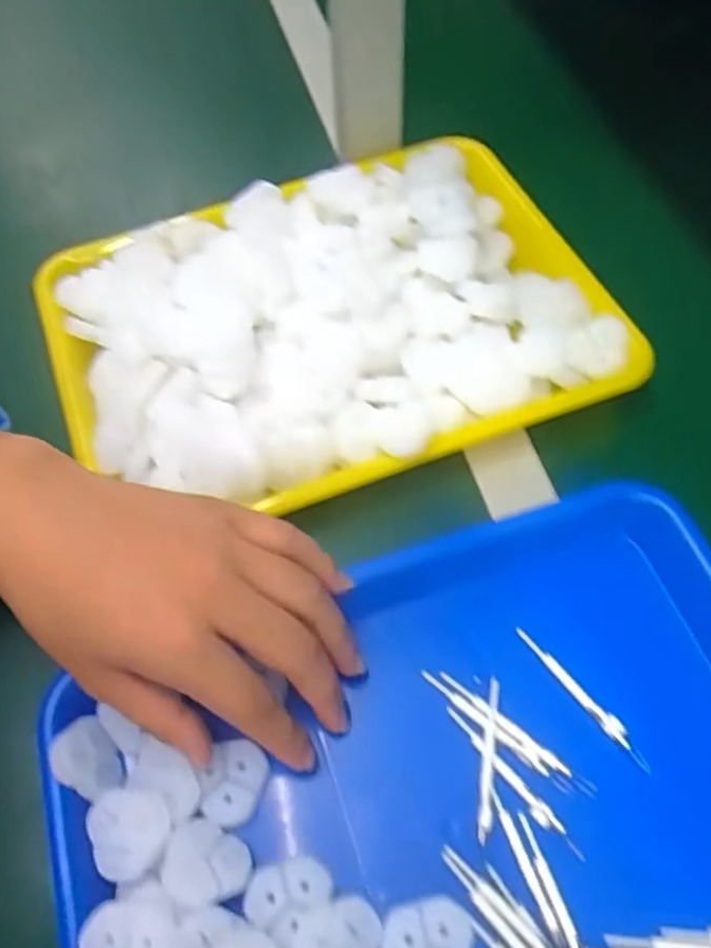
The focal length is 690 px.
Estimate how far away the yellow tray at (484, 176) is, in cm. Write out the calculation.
Endpoints: (71, 448), (610, 291)
Real size ≈ 34.8 cm
Size in the image = √((610 − 71)² + (448 − 291)²) = 561 px
Depth = focal length × real size / size in the image = 690 × 34.8 / 561 = 42.8 cm
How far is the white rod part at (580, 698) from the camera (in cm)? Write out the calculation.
Endpoints: (516, 632), (645, 762)
Real size ≈ 8.8 cm
Size in the image = √((645 − 516)² + (762 − 632)²) = 183 px
Depth = focal length × real size / size in the image = 690 × 8.8 / 183 = 33.2 cm
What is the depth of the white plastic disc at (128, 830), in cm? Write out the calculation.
Endpoints: (128, 788), (128, 883)
Real size ≈ 4.2 cm
Size in the image = 883 − 788 = 95 px
Depth = focal length × real size / size in the image = 690 × 4.2 / 95 = 30.5 cm
